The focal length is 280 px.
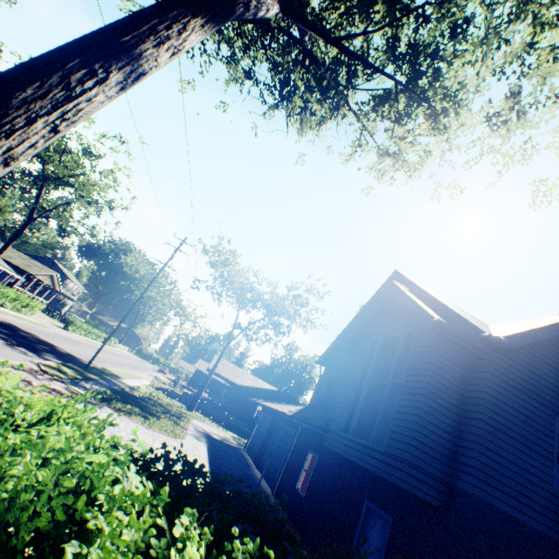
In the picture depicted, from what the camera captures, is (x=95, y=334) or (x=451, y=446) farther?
(x=95, y=334)

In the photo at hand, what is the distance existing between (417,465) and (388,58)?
1098cm

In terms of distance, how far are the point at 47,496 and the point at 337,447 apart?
8805mm

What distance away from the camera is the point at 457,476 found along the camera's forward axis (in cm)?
618

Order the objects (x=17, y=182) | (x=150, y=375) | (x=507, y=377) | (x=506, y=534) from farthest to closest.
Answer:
(x=17, y=182)
(x=150, y=375)
(x=507, y=377)
(x=506, y=534)

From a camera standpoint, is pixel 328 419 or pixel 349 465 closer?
pixel 349 465

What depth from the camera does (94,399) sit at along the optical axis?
1312cm

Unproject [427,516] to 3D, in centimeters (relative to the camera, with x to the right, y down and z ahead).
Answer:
(334, 534, 630)

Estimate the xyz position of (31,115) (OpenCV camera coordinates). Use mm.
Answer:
(-1917, -1263, 2156)

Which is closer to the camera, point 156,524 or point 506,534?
point 156,524

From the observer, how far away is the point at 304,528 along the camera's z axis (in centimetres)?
1005

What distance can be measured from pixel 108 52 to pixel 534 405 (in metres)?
10.4

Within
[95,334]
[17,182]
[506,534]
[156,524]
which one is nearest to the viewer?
[156,524]

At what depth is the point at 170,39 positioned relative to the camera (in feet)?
9.84

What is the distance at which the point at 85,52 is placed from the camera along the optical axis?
7.95 ft

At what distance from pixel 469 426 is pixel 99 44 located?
9142 mm

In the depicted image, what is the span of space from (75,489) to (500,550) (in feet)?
26.0

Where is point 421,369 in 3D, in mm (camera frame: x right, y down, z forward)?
(3688, 2349, 7262)

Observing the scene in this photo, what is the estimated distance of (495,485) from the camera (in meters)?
5.97

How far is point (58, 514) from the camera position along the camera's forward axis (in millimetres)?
1614

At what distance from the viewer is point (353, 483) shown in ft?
29.6

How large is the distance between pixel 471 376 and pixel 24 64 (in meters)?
9.53

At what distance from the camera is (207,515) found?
93.6 inches
